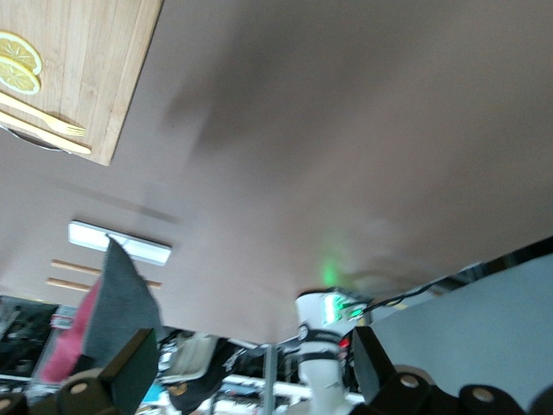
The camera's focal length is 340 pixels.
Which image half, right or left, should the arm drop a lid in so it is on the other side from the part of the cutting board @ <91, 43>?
Right.

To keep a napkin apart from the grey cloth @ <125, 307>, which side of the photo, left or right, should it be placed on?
Right.

